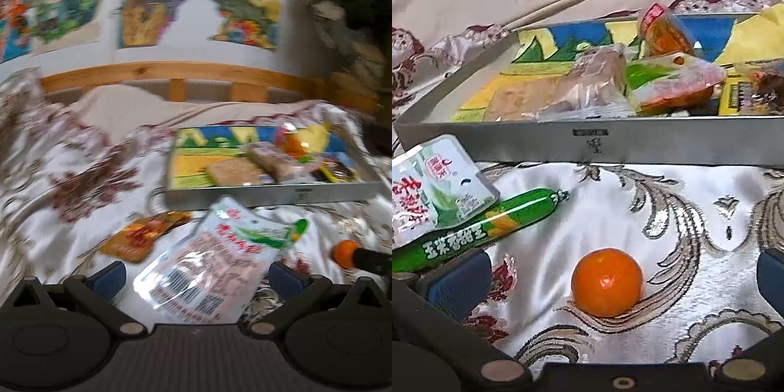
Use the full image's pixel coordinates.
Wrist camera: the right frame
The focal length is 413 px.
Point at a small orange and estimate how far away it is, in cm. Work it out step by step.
Location: (608, 283)
Edge pixels: (570, 283), (643, 283)
Size in pixels = 643 − 570 = 73 px
Actual size ≈ 3.4 cm
Depth = focal length × actual size / size in pixels = 413 × 3.4 / 73 = 19.2 cm
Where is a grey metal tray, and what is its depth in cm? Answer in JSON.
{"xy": [675, 143], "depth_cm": 25.4}
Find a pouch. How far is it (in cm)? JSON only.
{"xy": [400, 203], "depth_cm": 23.9}
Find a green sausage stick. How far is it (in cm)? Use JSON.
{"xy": [487, 230], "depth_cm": 22.1}
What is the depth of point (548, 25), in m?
0.499
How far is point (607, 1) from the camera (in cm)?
55.5
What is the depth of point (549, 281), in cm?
20.4
